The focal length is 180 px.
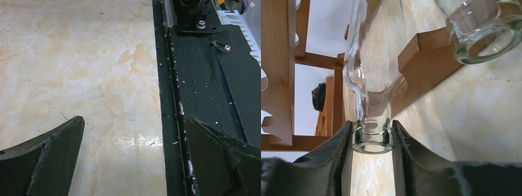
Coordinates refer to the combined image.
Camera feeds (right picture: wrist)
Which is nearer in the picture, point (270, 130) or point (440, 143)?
point (440, 143)

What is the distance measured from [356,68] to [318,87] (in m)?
0.471

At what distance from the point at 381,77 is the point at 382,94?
14mm

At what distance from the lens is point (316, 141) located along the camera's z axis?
1.140ft

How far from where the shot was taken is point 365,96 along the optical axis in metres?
0.131

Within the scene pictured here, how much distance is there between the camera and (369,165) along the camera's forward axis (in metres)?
0.277

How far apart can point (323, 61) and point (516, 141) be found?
425mm

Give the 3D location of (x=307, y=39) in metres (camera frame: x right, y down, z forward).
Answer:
(-0.231, -0.160, 0.474)

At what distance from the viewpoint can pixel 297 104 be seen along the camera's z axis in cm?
61.4

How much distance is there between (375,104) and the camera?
0.424ft

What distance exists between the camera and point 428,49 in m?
0.113

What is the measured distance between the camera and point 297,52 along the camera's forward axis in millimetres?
393

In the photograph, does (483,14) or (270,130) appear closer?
(483,14)

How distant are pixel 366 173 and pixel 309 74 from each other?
0.394 metres

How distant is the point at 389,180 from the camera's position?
21.6 centimetres

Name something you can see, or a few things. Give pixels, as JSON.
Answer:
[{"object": "clear glass wine bottle", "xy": [373, 60]}]

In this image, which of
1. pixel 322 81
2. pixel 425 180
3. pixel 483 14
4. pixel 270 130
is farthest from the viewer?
pixel 322 81

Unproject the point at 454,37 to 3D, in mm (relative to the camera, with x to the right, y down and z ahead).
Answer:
(30, -29, 88)
